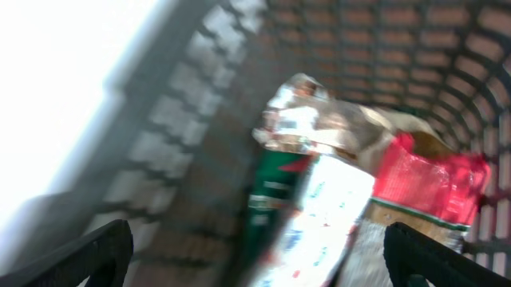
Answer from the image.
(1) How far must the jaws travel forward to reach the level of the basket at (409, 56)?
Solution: approx. 18.4 cm
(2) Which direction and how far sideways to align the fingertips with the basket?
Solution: right by 14.4 cm
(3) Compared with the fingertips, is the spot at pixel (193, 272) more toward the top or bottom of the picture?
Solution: bottom
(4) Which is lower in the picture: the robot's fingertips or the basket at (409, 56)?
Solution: the robot's fingertips
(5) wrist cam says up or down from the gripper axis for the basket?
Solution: up
